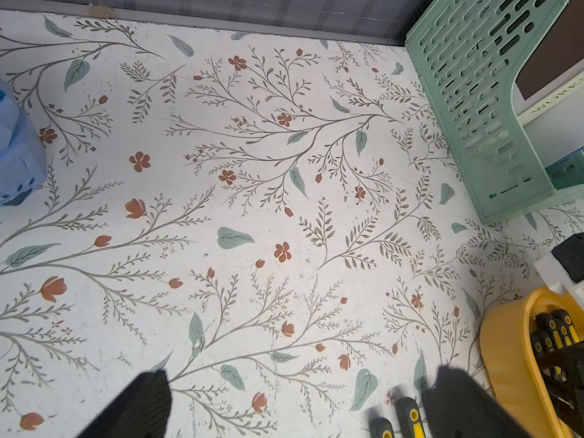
**Where along the depth axis is the spot at (294, 119), counting from the camera?**
~36.0 centimetres.

**What depth would a depth sensor at the camera report for the spot at (287, 137)?**
~35.0 centimetres.

**Which would the camera see as farther away: the spot at (337, 51) or the spot at (267, 320)?**
The spot at (337, 51).

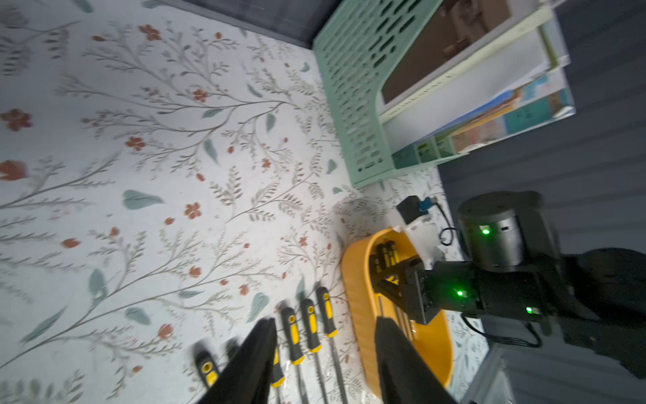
**Where along the depth axis is the spot at (135, 370), counting from the camera?**
~19.0 centimetres.

**What depth would a depth sensor at the camera report for the spot at (255, 43)?**
~32.8 centimetres.

**Which would the camera see as farther away: the spot at (351, 153) or the spot at (63, 376)?**
The spot at (351, 153).

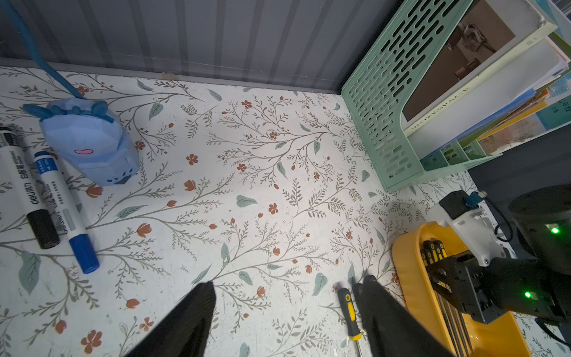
**Where along the depth axis is the spot at (59, 278), counting from the camera?**
~20.0 centimetres.

**What depth would a depth sensor at the camera report for the spot at (104, 252)?**
~22.0 centimetres.

**Which would the camera see as farther away: the spot at (390, 101) or the spot at (86, 326)?**
The spot at (390, 101).

